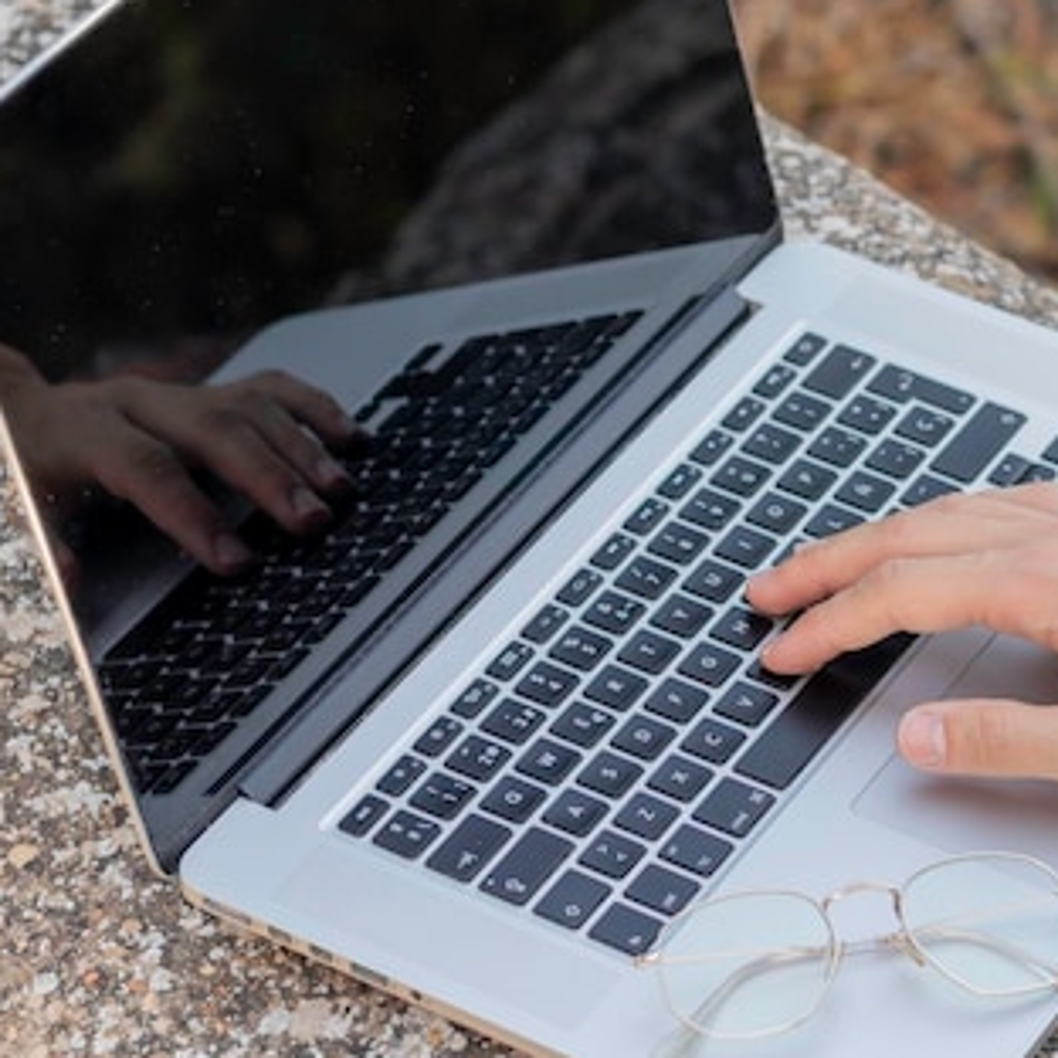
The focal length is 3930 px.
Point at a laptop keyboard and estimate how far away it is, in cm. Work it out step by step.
Position in the image: (673, 659)
Edges: (469, 883), (937, 381)
Size in the image = sqrt((937 - 469)^2 + (883 - 381)^2) = 686 px
True size ≈ 21.6 cm
Depth = focal length * true size / size in the image = 3930 * 21.6 / 686 = 123.7 cm
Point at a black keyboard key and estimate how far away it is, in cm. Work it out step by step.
Position in the image: (815, 713)
Edges: (751, 778), (903, 635)
Size in the image = sqrt((903 - 751)^2 + (778 - 635)^2) = 209 px
True size ≈ 6.5 cm
Depth = focal length * true size / size in the image = 3930 * 6.5 / 209 = 122.2 cm
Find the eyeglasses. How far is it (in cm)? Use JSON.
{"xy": [808, 951], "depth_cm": 115.6}
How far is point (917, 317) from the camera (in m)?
1.368
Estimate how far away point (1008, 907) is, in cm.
117.5
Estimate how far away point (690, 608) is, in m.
1.266
